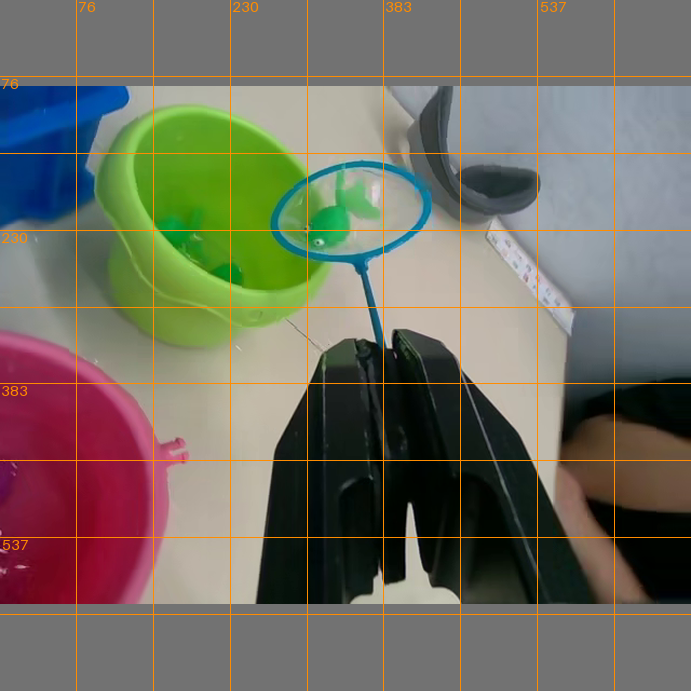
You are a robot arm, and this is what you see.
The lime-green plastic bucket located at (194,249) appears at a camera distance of twenty-eight centimetres.
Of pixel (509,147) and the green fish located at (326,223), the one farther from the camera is pixel (509,147).
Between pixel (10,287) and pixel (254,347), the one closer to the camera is pixel (10,287).
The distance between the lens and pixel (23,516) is nineteen centimetres.
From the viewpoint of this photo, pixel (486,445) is six centimetres away.
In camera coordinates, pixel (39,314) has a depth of twenty-three centimetres.
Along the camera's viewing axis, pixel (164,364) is twenty-six centimetres out.
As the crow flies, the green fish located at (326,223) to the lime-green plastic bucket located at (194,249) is twelve centimetres.
